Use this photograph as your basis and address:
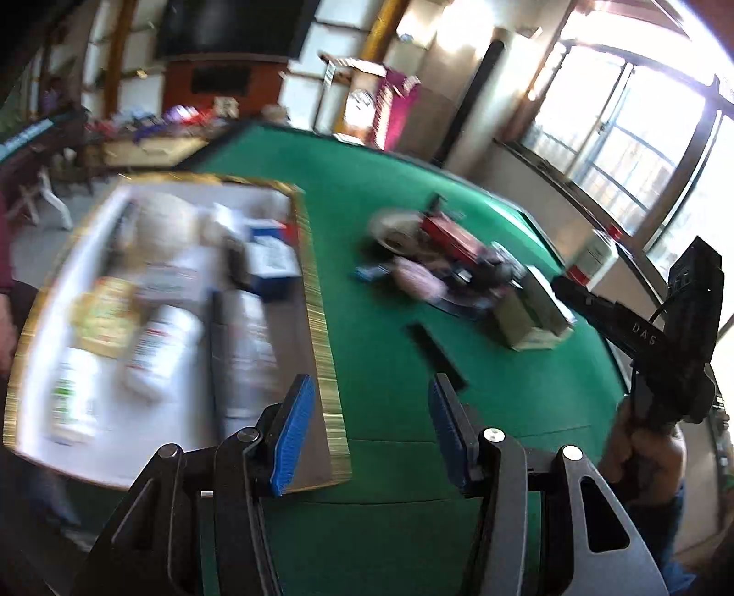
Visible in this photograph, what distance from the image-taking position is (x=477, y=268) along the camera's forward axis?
1.021ft

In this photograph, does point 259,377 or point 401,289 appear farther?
point 401,289

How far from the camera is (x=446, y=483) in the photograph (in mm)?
176

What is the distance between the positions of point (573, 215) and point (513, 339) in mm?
1378

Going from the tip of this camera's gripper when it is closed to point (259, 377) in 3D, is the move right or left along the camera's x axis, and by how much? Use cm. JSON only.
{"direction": "left", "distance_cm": 7.1}

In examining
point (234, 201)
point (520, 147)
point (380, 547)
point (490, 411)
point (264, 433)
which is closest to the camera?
point (264, 433)

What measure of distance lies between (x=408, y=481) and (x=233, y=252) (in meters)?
0.239

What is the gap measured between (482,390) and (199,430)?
0.237 m

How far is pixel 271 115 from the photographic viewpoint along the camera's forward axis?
4.964ft

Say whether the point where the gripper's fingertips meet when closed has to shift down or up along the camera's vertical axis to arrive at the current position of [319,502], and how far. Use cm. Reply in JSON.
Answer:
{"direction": "down", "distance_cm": 8.5}

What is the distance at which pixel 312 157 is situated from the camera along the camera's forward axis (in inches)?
18.66

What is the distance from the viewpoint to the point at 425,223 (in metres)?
0.328

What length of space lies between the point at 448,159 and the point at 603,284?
1273 millimetres

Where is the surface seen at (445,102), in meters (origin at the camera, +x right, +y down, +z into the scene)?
(0.572, -1.548, 1.615)

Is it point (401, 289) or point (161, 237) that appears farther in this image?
point (401, 289)

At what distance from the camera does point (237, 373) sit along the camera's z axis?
0.559ft

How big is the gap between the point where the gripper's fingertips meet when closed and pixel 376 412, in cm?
8.0

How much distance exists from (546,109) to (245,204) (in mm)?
2177

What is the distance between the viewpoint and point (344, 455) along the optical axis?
14.0 centimetres

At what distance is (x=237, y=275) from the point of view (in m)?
0.220

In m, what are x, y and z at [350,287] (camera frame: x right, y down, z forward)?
(-0.017, -0.024, 0.276)

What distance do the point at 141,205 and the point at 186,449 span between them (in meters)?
0.188

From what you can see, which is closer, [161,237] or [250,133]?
[161,237]

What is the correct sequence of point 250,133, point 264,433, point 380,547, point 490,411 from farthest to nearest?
1. point 250,133
2. point 490,411
3. point 380,547
4. point 264,433

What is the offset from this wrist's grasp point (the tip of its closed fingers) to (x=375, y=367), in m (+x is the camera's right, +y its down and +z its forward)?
(0.006, 0.011, 0.095)

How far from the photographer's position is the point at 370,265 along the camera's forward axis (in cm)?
30.9

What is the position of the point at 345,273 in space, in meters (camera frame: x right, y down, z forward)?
(-0.024, -0.039, 0.287)
